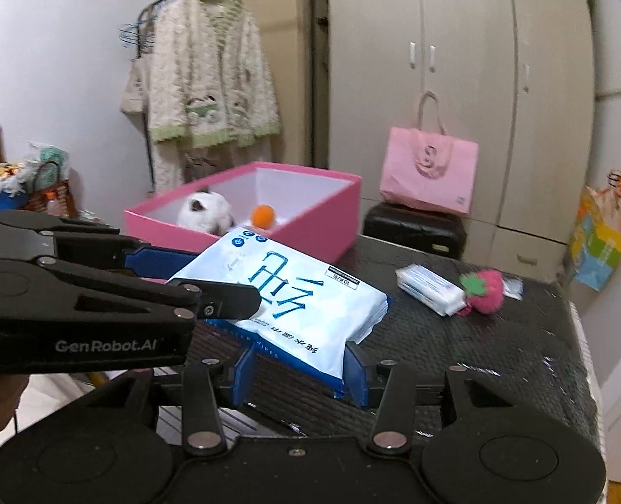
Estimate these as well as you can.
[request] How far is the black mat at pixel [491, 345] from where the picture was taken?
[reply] 30 centimeters
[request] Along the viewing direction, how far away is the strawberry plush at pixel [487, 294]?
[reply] 33 centimeters
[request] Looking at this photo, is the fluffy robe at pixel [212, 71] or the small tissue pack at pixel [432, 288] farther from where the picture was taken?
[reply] the fluffy robe
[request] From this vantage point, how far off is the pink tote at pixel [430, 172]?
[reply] 97 centimeters
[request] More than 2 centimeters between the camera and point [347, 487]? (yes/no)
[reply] yes
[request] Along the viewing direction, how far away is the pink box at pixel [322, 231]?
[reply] 38 centimeters
